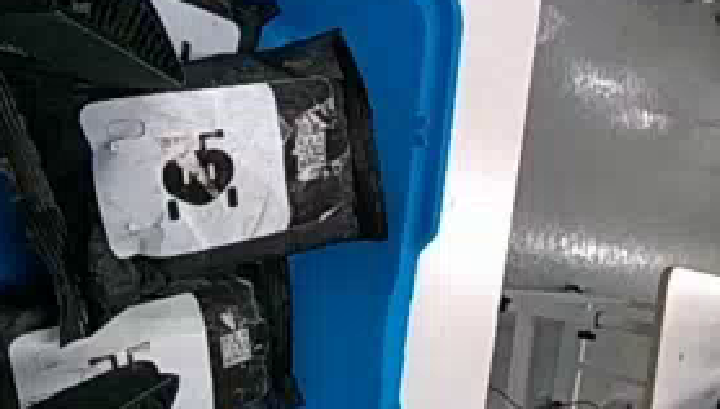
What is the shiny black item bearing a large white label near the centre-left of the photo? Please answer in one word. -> Packet
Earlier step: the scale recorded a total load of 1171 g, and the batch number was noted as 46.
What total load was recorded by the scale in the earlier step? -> 1171 g
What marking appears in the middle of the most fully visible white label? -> A black cart-like symbol
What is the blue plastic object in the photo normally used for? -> It is normally used for holding and carrying items.
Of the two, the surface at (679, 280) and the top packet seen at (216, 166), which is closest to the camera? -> The top packet seen at (216, 166), it seems.
